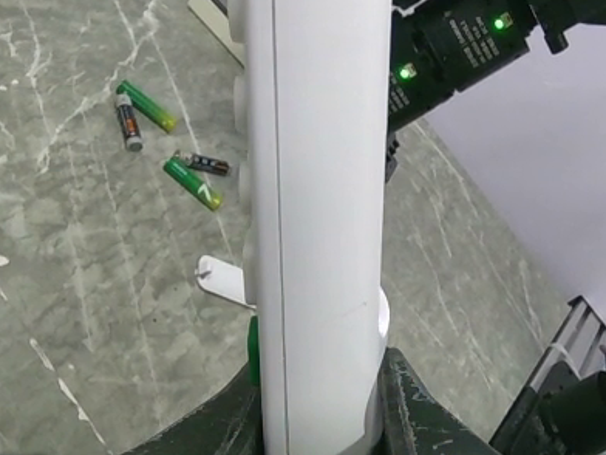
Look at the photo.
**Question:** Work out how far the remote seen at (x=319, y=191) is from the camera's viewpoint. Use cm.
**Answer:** 7.7 cm

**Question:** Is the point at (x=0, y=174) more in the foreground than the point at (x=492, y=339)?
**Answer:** yes

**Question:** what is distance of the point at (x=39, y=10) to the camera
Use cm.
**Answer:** 43.5 cm

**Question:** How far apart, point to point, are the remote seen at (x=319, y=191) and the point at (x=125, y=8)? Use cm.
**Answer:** 47.5 cm

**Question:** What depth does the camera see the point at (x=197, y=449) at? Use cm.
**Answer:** 8.2 cm

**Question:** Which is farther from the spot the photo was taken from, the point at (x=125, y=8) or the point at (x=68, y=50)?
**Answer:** the point at (x=125, y=8)

